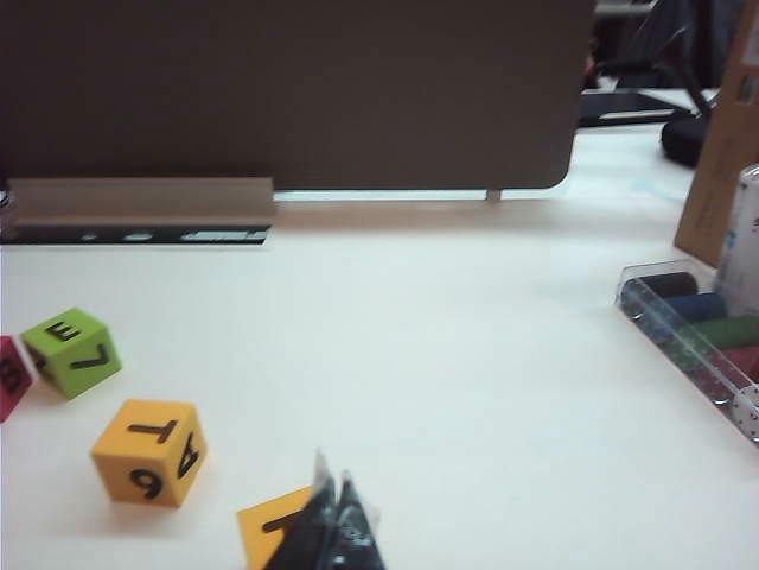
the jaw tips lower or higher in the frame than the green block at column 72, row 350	lower
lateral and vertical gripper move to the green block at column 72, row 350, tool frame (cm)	25.6 to the left, then 19.9 down
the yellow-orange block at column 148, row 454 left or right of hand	left
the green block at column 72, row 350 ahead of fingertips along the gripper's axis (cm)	28.4
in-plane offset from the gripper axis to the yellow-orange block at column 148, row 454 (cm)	14.7 to the left, then 19.3 down
